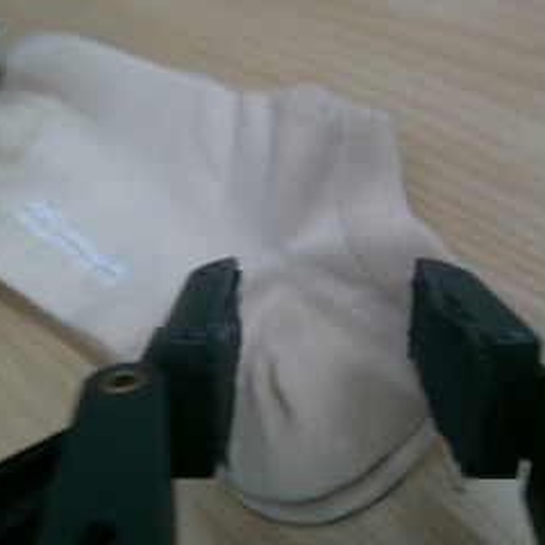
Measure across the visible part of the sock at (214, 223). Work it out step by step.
Actual size ≈ 8.7 cm
Edges: (104, 351), (328, 94)
Size in the image = √((328 − 104)² + (351 − 94)²) = 341 px
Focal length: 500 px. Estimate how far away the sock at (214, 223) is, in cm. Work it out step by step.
Distance = focal length × actual size ÷ size in the image = 500 × 8.7 ÷ 341 = 12.8 cm
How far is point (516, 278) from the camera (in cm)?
12.3
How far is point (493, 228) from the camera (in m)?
0.131
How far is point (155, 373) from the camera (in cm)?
6.7
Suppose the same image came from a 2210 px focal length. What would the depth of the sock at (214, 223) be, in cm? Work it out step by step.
Distance = focal length × actual size ÷ size in the image = 2210 × 8.7 ÷ 341 = 56.4 cm
